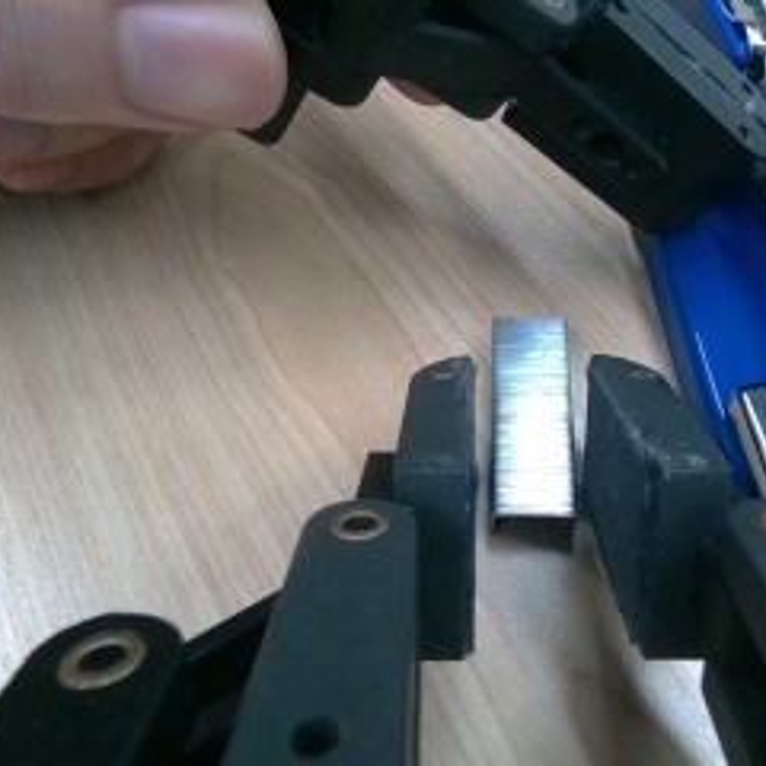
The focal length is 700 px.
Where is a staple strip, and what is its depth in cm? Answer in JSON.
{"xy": [531, 419], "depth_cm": 9.6}
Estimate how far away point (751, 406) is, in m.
0.10
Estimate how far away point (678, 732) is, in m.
0.09
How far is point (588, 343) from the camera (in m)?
0.13
